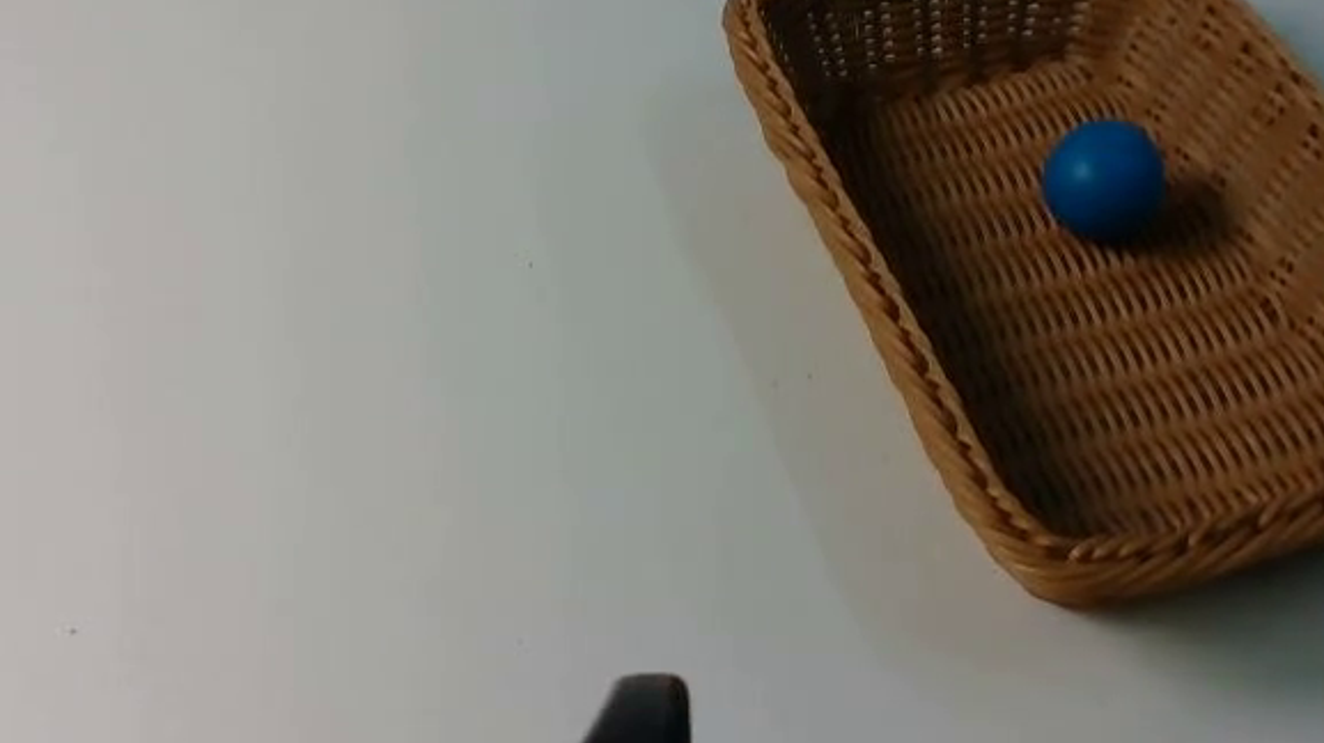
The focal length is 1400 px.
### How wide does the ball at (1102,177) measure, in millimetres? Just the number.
44

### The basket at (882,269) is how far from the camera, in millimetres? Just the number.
456

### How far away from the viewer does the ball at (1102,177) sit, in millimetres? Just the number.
515

